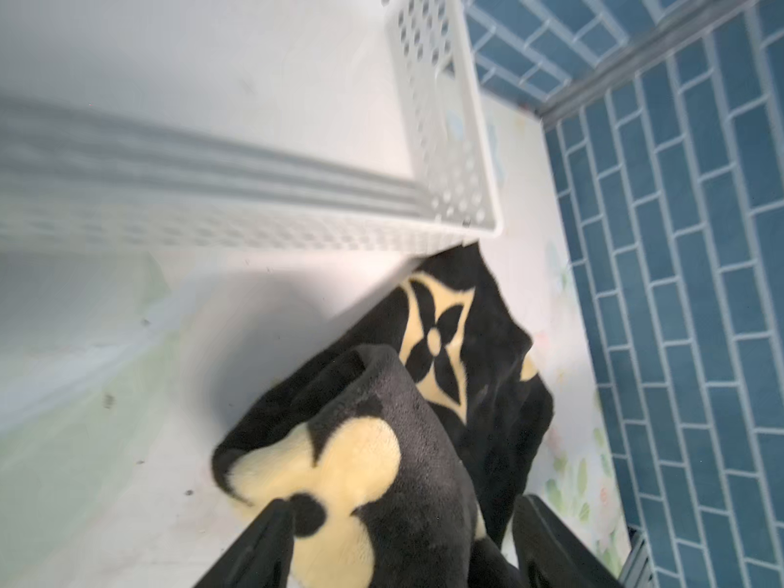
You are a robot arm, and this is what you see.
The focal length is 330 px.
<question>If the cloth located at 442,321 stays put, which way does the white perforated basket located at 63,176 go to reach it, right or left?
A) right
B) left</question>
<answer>A</answer>
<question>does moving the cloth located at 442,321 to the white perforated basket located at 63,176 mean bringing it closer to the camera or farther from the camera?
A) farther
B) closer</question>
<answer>B</answer>
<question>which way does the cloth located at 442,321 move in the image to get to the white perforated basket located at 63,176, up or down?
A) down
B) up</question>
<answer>B</answer>
